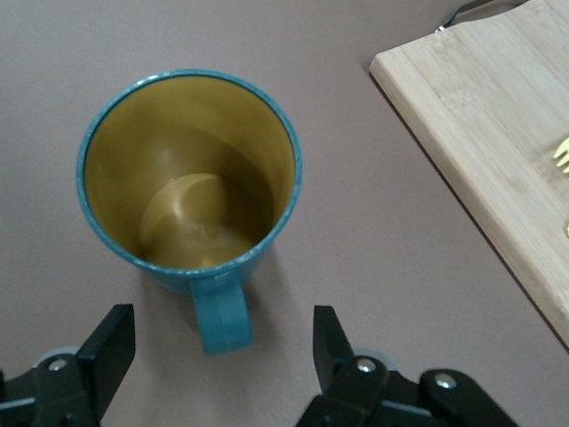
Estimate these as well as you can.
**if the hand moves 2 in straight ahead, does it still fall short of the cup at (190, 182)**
yes

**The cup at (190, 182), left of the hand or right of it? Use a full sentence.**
The lateral correction needed for the cup at (190, 182) is to the left.

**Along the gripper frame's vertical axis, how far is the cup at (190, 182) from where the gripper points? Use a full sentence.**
The up/down offset of the cup at (190, 182) from the tool axis, in the gripper's own frame, is 2.3 in up.

